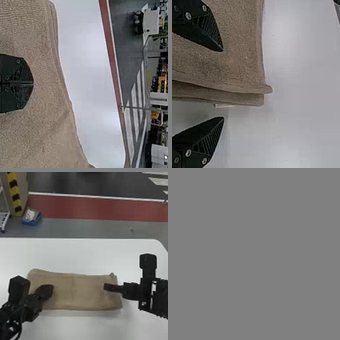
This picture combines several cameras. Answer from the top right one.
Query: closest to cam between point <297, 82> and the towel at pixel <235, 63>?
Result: the towel at pixel <235, 63>
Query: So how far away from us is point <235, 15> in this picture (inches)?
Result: 10.1 in
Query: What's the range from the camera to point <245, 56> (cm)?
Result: 24.3 cm
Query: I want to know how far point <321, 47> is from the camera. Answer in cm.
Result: 35.1 cm
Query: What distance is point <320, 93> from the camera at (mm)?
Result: 306 mm
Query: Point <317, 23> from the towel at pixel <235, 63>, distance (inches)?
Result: 10.3 in
